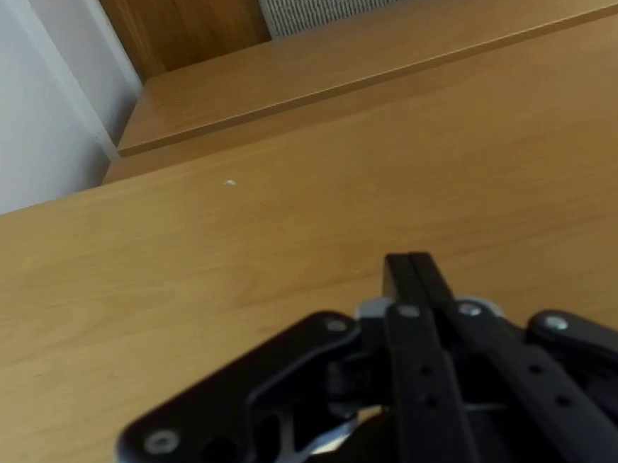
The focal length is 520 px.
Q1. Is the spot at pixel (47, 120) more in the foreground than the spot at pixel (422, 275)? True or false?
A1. False

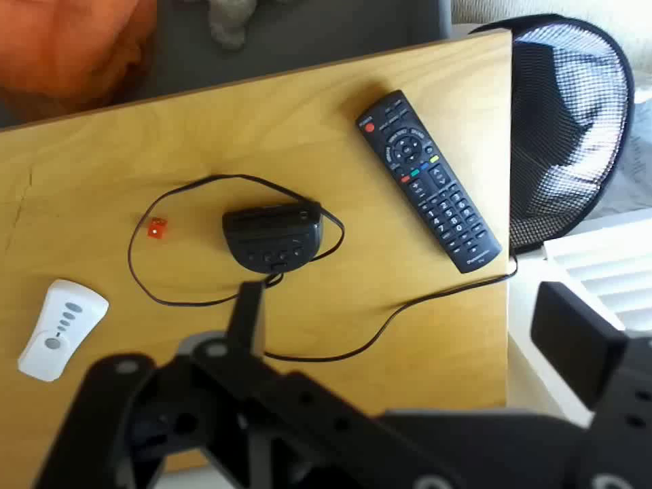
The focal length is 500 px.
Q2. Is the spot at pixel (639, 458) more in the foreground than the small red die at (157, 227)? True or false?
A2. True

